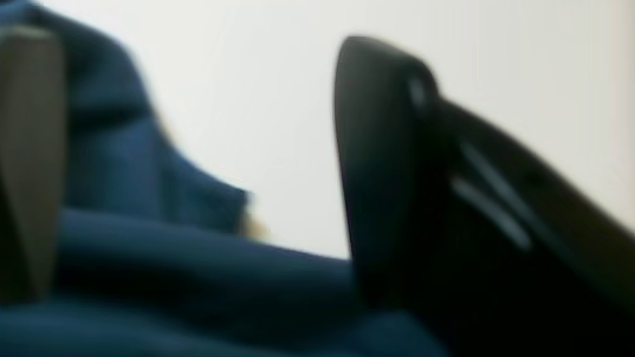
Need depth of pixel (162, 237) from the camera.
Its depth is about 220 millimeters.
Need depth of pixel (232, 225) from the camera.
Its depth is about 247 millimeters.
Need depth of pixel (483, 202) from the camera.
Its depth is about 82 millimeters.
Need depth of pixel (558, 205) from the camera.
Its depth is about 77 millimeters.
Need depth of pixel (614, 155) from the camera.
Its depth is about 322 millimeters.
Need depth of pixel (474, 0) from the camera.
Its depth is about 352 millimeters.
